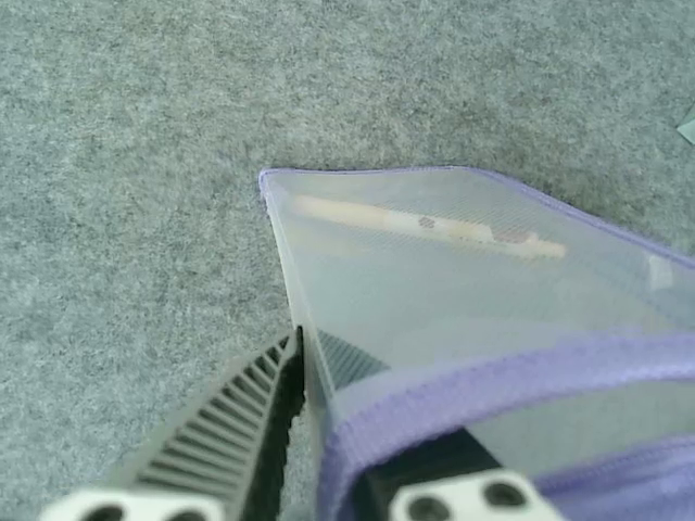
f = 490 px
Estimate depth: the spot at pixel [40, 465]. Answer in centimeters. Roughly 24.9 cm.
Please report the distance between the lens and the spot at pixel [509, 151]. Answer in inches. Roughly 11.5 in.
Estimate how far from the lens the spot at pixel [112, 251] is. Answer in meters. Roughly 0.262 m.
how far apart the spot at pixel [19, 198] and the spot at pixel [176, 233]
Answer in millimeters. Roughly 83 mm.
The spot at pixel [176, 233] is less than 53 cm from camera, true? Yes.
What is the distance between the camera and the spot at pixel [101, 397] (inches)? Roughly 10.0 in.
